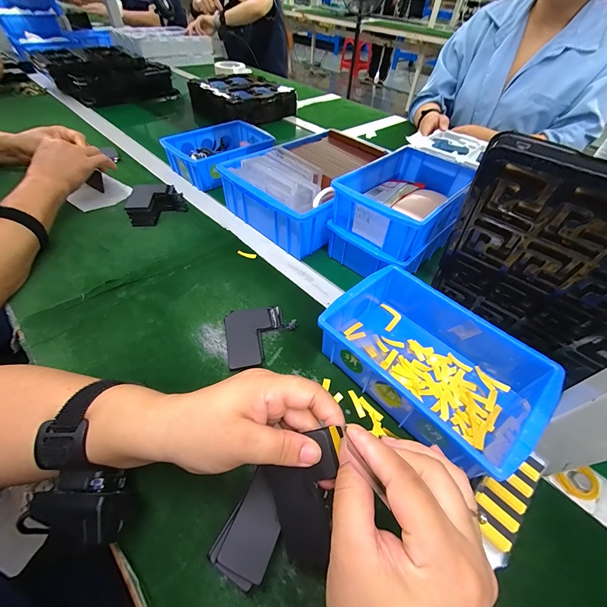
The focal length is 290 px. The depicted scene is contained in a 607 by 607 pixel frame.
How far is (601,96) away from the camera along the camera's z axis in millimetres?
672

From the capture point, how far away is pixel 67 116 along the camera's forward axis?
0.751 metres

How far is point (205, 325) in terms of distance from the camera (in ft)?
1.164

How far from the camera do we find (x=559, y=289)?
25.1 centimetres

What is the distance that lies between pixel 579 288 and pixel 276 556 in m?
0.324

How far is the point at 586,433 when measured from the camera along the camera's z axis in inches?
8.45

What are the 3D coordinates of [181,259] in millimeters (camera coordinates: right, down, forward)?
(-183, -66, 431)

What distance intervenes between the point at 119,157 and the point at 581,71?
1.105 meters

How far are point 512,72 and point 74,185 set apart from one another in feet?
3.471

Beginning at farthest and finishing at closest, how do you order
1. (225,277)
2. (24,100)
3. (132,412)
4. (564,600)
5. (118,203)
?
1. (24,100)
2. (118,203)
3. (225,277)
4. (564,600)
5. (132,412)

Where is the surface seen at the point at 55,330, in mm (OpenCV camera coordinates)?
(-294, 33, 340)

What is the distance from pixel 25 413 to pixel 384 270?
0.345 metres

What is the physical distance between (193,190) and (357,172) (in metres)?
0.347

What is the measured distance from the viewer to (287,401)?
0.619ft

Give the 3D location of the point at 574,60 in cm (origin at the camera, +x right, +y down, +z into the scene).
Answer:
(65.1, -58.4, 68.6)

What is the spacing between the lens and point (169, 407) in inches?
7.34

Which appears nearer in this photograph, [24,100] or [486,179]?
[486,179]

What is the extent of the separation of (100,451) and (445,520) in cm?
20.9

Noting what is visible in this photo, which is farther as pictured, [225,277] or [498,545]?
[225,277]

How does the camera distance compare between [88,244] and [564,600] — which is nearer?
[564,600]

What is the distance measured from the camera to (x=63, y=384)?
0.220m

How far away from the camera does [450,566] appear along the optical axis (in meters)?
0.116

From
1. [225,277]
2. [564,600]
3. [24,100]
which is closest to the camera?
[564,600]
